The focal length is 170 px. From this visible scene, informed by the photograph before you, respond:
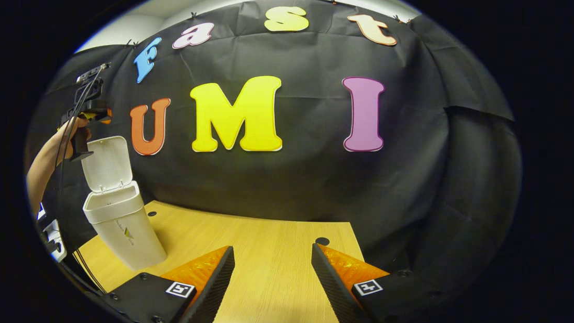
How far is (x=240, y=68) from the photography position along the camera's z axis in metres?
0.51

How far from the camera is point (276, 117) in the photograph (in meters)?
0.53

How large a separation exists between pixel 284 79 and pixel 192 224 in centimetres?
74.5

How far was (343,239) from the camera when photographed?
53.8cm

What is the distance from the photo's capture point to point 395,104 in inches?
18.83

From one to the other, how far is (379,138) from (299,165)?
29.9 cm

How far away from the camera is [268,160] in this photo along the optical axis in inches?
22.08

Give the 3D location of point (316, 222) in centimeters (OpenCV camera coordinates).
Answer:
(13.0, 29.2, 66.0)

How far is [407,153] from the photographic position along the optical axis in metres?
0.51

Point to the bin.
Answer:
[122, 227]

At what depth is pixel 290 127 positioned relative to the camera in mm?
528

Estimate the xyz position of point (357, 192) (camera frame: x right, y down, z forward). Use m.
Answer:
(0.266, 0.124, 0.570)

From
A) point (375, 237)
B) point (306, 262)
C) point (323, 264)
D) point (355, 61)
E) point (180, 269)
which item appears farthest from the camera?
point (375, 237)

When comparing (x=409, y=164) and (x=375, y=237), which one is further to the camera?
(x=375, y=237)

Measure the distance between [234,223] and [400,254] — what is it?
86.7cm

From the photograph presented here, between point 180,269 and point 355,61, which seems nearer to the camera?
point 180,269

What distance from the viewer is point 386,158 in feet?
1.70

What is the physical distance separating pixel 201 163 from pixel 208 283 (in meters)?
0.60
